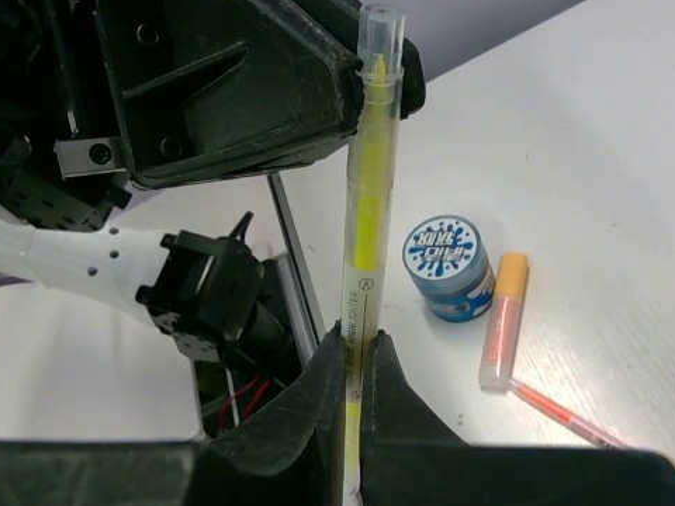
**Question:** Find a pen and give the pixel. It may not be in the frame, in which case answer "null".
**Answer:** (371, 194)

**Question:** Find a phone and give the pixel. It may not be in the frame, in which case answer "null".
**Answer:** null

